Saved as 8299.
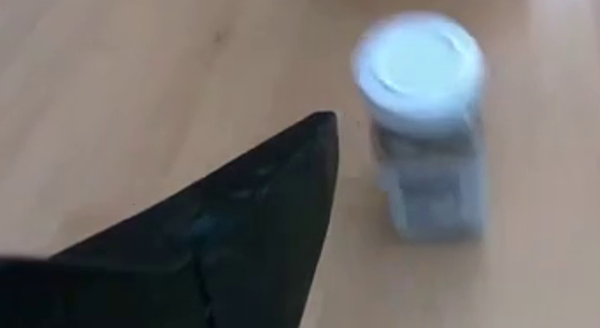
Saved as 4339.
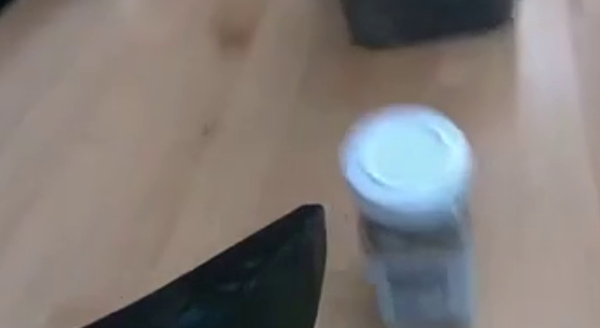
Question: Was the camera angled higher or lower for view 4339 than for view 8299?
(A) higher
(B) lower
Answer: A

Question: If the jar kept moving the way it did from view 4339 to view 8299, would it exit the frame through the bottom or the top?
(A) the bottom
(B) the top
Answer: B

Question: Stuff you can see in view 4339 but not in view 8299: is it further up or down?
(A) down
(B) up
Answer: B

